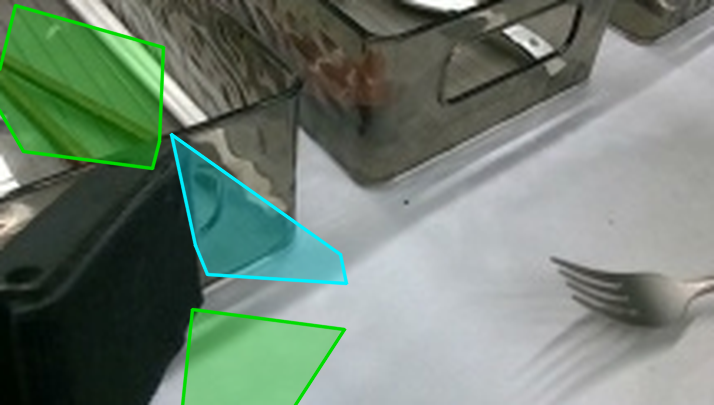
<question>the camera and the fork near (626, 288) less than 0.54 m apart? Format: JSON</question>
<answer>{"answer": true}</answer>
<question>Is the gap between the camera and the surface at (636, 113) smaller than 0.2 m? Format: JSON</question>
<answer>{"answer": false}</answer>
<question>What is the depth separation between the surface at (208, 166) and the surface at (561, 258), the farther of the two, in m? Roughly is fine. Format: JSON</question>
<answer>{"answer_m": 0.06}</answer>
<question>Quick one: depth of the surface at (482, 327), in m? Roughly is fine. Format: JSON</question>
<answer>{"answer_m": 0.26}</answer>
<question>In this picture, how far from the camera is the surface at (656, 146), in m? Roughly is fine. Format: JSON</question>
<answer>{"answer_m": 0.33}</answer>
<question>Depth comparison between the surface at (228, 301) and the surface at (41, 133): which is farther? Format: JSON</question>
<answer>{"answer": "surface at (41, 133)"}</answer>
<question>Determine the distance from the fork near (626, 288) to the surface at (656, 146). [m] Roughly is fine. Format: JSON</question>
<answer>{"answer_m": 0.10}</answer>
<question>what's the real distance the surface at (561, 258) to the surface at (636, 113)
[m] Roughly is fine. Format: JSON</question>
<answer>{"answer_m": 0.11}</answer>
